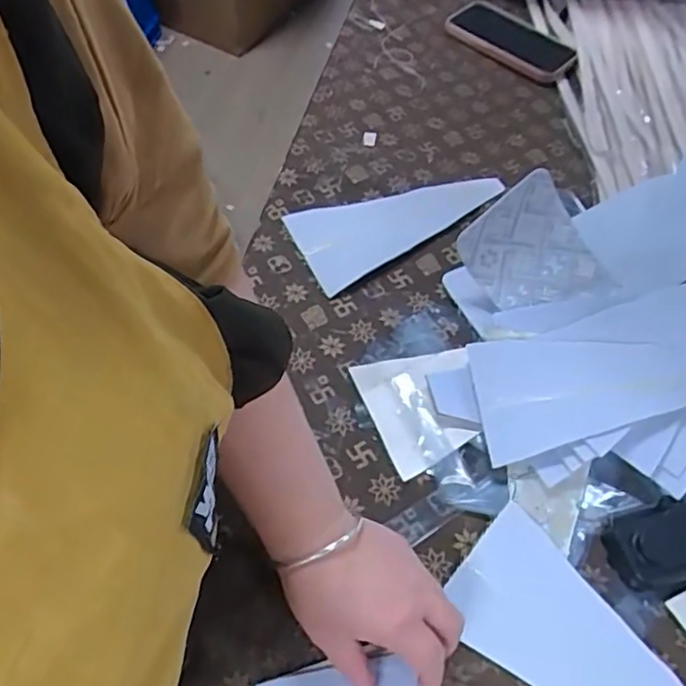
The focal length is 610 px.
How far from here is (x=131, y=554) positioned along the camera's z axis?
0.176 metres

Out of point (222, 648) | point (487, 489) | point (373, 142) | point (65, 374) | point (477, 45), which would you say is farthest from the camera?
point (477, 45)

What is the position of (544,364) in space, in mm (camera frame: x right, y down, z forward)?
(164, 18, 501)

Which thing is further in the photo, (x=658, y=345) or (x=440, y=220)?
(x=440, y=220)

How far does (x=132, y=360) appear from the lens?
0.188m

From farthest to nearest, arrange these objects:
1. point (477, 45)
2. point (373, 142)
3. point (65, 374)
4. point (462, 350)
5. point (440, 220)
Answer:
point (477, 45) > point (373, 142) > point (440, 220) > point (462, 350) > point (65, 374)

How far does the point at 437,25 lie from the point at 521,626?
73.7cm

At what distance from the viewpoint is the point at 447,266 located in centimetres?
60.9

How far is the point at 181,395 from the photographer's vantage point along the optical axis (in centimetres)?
20.5

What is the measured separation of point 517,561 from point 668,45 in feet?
2.242

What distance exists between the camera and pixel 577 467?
1.557 ft

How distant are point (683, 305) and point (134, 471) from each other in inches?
19.29

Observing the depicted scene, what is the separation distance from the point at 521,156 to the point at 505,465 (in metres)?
0.376

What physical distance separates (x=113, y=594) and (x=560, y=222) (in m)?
0.514

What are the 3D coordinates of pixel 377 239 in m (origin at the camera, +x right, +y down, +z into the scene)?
(0.034, -0.102, 0.602)

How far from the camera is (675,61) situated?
0.779 m

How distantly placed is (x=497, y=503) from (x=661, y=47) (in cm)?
64.1

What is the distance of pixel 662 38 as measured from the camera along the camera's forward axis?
2.563ft

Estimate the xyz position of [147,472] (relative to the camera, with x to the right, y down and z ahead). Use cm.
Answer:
(-6.0, 4.0, 18.6)

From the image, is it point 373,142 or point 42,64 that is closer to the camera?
point 42,64

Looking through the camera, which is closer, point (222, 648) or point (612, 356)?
point (222, 648)

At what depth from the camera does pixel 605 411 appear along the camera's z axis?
18.80 inches

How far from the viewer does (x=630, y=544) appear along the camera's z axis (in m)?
0.457
